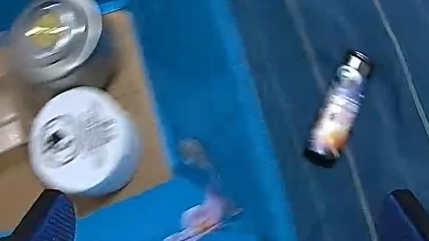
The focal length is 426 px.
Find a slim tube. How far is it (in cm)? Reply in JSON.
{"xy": [339, 108], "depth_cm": 28.5}
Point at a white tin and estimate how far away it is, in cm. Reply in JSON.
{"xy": [84, 140], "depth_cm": 25.5}
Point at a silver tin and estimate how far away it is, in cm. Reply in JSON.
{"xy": [58, 43], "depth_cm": 25.9}
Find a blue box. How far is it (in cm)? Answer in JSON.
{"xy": [221, 46], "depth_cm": 19.4}
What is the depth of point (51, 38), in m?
0.259
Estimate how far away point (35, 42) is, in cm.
26.0
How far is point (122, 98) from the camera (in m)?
0.300
